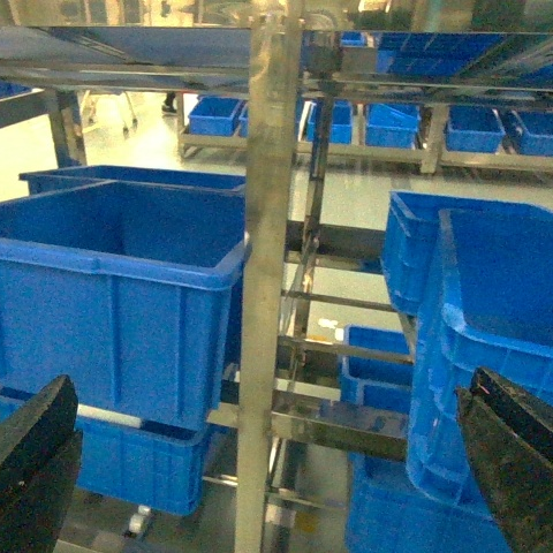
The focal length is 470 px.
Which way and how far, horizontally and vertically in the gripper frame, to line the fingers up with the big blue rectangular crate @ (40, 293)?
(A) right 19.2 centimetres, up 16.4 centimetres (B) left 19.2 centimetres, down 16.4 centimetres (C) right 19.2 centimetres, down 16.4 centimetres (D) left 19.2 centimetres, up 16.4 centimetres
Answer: (B) left 19.2 centimetres, down 16.4 centimetres
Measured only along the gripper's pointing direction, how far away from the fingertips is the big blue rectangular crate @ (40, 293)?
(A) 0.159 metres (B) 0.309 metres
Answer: (B) 0.309 metres
